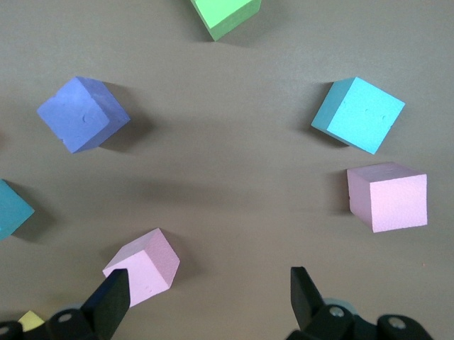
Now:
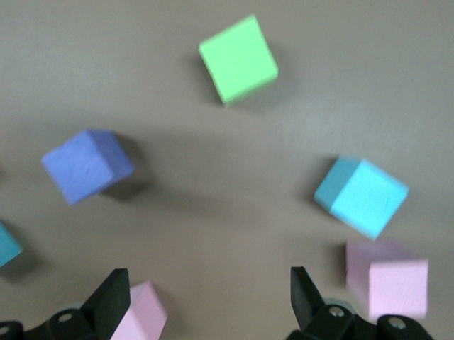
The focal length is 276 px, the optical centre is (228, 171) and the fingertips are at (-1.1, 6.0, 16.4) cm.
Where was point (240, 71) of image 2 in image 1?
out of view
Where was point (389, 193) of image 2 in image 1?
[385, 108]
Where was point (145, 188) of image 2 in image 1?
[144, 135]
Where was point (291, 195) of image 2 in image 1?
[289, 127]
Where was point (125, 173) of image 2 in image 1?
[122, 120]
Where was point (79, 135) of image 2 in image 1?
[69, 83]
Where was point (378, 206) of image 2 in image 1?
[375, 122]
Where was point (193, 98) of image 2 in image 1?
[180, 37]
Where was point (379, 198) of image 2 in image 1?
[375, 114]
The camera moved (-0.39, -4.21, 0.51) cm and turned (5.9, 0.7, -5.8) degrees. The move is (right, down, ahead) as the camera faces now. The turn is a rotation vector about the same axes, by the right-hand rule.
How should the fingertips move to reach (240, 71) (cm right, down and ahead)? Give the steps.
Match in image 1: out of view, so can't triangulate
Depth by eye ≈ 26.6 cm
Right of the camera = (x − centre x) × depth / focal length = (240 − 228) × 26.6 / 276 = 1.2 cm
Down from the camera = (y − centre y) × depth / focal length = (71 − 171) × 26.6 / 276 = -9.6 cm
Offset = (right, down, depth) − fingertips = (1.2, -9.6, 26.6) − (-1.1, 6.0, 16.4) = (2.3, -15.6, 10.2) cm
Between the fingers? no
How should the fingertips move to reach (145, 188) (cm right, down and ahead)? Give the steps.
Match in image 1: (144, 135)
Lens distortion: small
With the camera's turn undone = (144, 135) rotated by (-5.9, -0.7, 5.8) degrees = (144, 155)
Parallax in y = 155 − 188 = -33 px
Pixels from centre = 155 − 171 = -16 px
Depth = (focal length × move down − pixels from centre × move ahead) / parallax = (276 × (-4.21) − (-16) × 0.51) / (-33) = (-1161.96 − (-8.16)) / (-33) = -1153.8 / (-33) = 35.0 cm
Right of the camera = (x − centre x) × depth / focal length = (145 − 228) × 35.0 / 276 = -10.5 cm
Down from the camera = (y − centre y) × depth / focal length = (188 − 171) × 35.0 / 276 = 2.2 cm
Offset = (right, down, depth) − fingertips = (-10.5, 2.2, 35.0) − (-1.1, 6.0, 16.4) = (-9.4, -3.8, 18.6) cm
Between the fingers? no
